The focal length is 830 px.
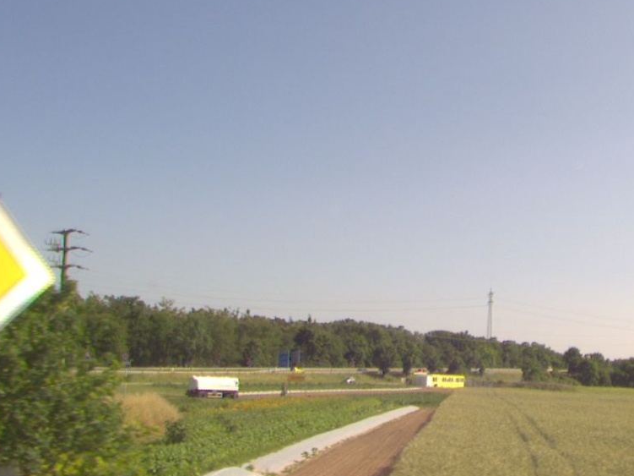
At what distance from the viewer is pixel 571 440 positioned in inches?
1690

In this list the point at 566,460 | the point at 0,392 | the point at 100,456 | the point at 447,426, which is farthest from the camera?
the point at 447,426

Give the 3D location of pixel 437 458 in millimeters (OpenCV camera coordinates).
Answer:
(4589, 8026, 30631)

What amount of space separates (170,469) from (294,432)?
19.1 m

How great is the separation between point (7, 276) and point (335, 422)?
55345 millimetres

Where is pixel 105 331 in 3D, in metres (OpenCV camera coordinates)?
(-3.27, 1.44, 13.48)

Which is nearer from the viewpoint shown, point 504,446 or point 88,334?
point 88,334

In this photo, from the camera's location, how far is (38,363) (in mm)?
12756

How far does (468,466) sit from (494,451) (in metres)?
6.31

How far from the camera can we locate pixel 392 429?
6010cm

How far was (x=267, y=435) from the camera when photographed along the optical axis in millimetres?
45823

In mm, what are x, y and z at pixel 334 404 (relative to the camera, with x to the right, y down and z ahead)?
(1703, 14723, 76021)

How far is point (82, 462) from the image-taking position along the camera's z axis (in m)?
12.5

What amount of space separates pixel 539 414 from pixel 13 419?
59316mm

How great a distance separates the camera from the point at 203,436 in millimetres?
42399

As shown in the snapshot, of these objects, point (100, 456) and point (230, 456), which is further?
point (230, 456)

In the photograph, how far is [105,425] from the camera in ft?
40.9

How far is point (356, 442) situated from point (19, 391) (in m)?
37.7

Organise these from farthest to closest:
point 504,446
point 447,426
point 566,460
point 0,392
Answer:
point 447,426
point 504,446
point 566,460
point 0,392

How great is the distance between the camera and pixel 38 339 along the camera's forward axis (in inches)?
501

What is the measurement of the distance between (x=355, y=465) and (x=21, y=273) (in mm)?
34636

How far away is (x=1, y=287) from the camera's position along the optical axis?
5369 mm

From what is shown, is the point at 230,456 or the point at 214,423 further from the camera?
the point at 214,423
